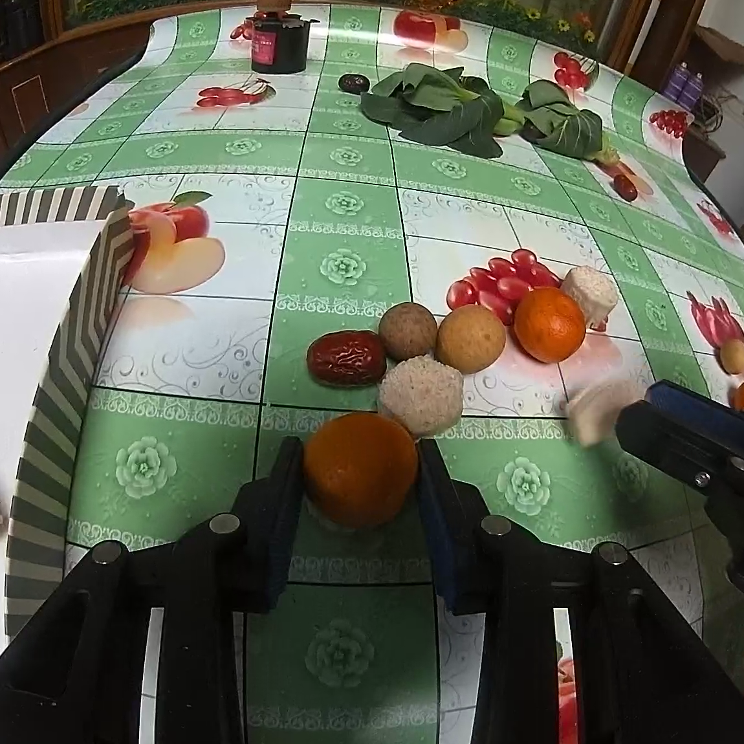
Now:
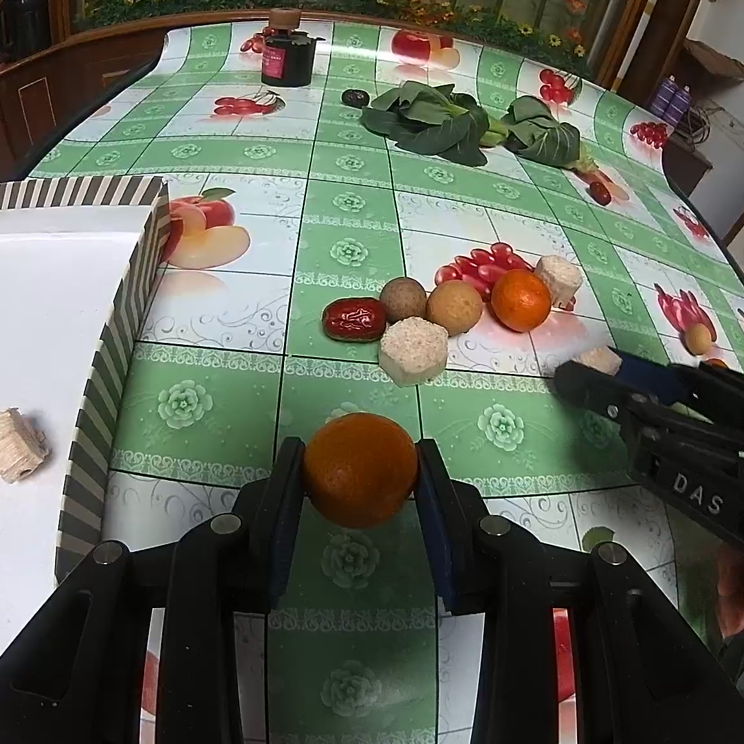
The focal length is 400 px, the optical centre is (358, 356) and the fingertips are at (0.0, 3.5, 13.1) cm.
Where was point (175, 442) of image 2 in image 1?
[134, 514]
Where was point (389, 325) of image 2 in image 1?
[390, 366]
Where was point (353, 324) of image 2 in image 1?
[344, 368]
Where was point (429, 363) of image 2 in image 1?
[440, 419]
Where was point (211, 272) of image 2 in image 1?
[179, 297]
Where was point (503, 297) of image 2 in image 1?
[529, 323]
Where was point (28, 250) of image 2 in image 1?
out of view
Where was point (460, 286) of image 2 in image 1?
[479, 313]
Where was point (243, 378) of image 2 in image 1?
[212, 434]
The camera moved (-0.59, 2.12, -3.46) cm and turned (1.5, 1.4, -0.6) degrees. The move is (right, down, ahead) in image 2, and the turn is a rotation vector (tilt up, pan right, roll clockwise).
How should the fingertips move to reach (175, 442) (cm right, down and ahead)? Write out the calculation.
In image 1: (134, 514)
Lens distortion: too large to triangulate
Depth ≈ 14.1 cm
Right of the camera ≈ -7.1 cm
Down from the camera ≈ 3.3 cm
Offset = (right, down, depth) − fingertips = (-7.1, 3.3, 14.1) − (0.0, 3.5, 13.1) = (-7.1, -0.2, 1.0) cm
Between the fingers? no
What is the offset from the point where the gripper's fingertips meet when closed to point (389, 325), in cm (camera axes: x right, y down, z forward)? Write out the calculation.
In image 1: (390, 366)
Lens distortion: small
Corrected for the turn = (390, 366) rotated by (-1.5, -1.4, 0.6) degrees = (380, 377)
Shift in y = 377 − 325 = 52 px
Pixels from centre = 377 − 356 = 21 px
Depth = (focal length × move down − pixels from centre × move ahead) / shift = (400 × 2.12 − 21 × (-3.46)) / 52 = (848 − (-72.66)) / 52 = 920.66 / 52 = 17.7 cm
Right of the camera = (x − centre x) × depth / focal length = (389 − 358) × 17.7 / 400 = 1.4 cm
Down from the camera = (y − centre y) × depth / focal length = (325 − 356) × 17.7 / 400 = -1.4 cm
Offset = (right, down, depth) − fingertips = (1.4, -1.4, 17.7) − (0.0, 3.5, 13.1) = (1.4, -4.9, 4.6) cm
Between the fingers? no
